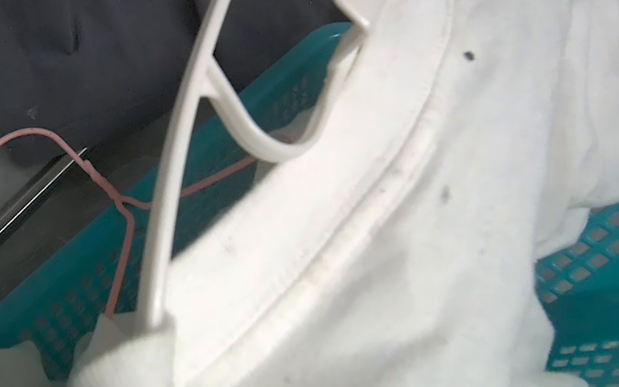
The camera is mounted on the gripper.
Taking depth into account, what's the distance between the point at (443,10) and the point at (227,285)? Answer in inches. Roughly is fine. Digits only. 5
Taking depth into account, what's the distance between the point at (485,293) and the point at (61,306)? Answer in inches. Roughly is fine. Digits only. 8
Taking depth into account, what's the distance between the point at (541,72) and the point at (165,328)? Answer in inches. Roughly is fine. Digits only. 6
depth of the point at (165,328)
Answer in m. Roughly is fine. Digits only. 0.09
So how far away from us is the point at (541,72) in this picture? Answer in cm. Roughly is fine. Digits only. 19
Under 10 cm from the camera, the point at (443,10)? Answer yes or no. no
